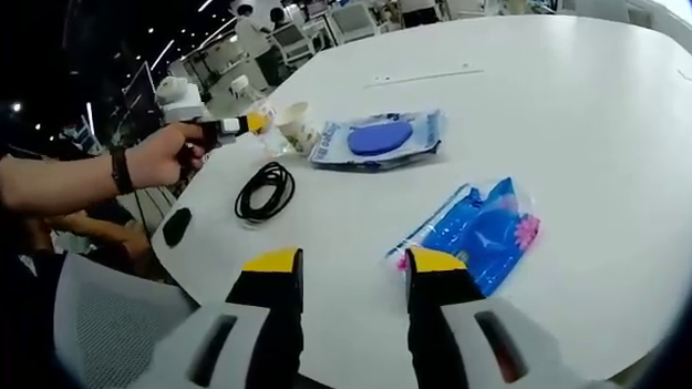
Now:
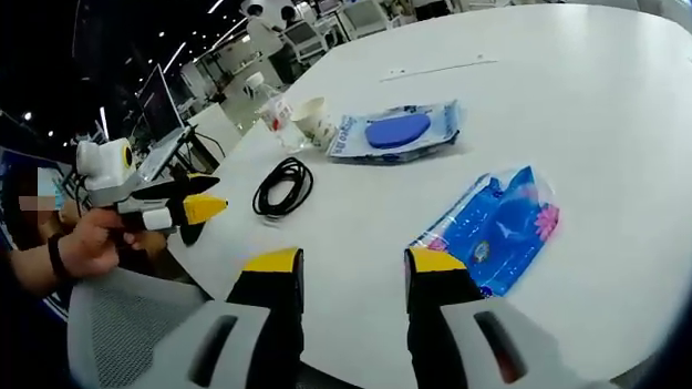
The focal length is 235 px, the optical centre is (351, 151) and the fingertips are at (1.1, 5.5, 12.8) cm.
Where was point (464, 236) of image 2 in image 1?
[443, 245]
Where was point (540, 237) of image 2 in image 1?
[520, 247]
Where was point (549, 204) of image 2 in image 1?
[529, 215]
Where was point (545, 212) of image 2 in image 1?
[524, 222]
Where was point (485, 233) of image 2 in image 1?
[464, 242]
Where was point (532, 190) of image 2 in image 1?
[511, 200]
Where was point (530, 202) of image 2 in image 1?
[510, 212]
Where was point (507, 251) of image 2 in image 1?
[486, 260]
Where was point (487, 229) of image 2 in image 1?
[466, 239]
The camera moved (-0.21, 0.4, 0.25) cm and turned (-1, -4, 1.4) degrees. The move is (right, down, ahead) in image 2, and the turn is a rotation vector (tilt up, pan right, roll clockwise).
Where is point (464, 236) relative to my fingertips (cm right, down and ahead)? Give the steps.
Match in image 1: (443, 245)
Lens distortion: too large to triangulate
Depth: about 18.7 cm
Right of the camera: about 10.3 cm
Down from the camera: about 7.8 cm
Offset = (right, down, depth) - fingertips = (10.3, 7.8, 18.7) - (1.1, 5.5, 12.8) = (9.2, 2.3, 5.9) cm
Would the fingertips close on that exact spot? no
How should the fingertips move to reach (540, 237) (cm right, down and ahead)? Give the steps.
Match in image 1: (520, 247)
Lens distortion: too large to triangulate
Depth: about 14.6 cm
Right of the camera: about 16.7 cm
Down from the camera: about 7.6 cm
Offset = (right, down, depth) - fingertips = (16.7, 7.6, 14.6) - (1.1, 5.5, 12.8) = (15.6, 2.1, 1.8) cm
Would the fingertips close on that exact spot? no
